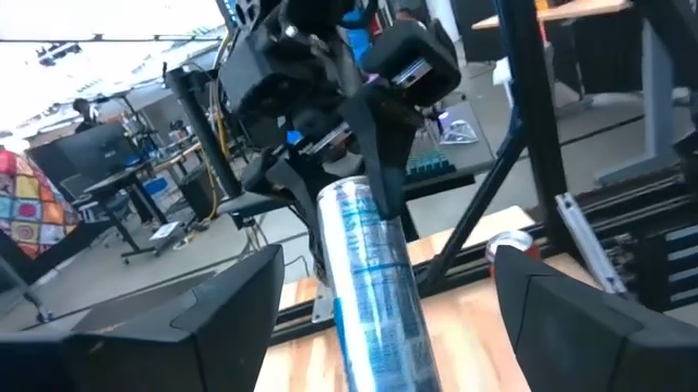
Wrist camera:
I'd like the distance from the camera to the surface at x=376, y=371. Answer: Maybe 6.9 inches.
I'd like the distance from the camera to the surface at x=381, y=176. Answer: Maybe 8.2 inches.
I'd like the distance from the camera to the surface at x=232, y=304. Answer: Maybe 2.8 inches.
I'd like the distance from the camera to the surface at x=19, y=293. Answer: Maybe 130.5 inches.
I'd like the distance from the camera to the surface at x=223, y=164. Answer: Maybe 41.4 inches.
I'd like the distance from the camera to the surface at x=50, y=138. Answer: Maybe 182.2 inches.
